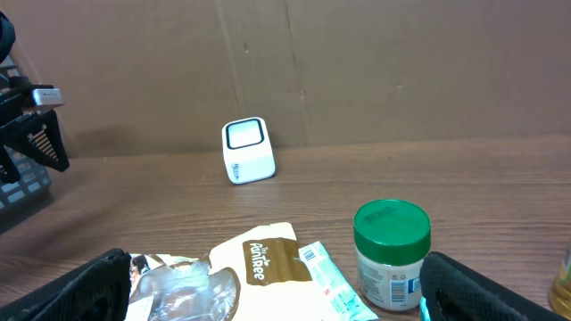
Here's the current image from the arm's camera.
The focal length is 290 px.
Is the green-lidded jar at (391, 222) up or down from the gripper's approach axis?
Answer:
The gripper should go down.
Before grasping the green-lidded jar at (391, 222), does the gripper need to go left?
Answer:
Nope.
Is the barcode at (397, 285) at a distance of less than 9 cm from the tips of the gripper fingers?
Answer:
Nope.
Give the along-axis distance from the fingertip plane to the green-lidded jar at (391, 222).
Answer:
13.8 cm in the pointing direction.
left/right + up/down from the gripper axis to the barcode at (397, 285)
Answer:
It's 9.7 cm to the right and 12.8 cm down in the gripper's frame.
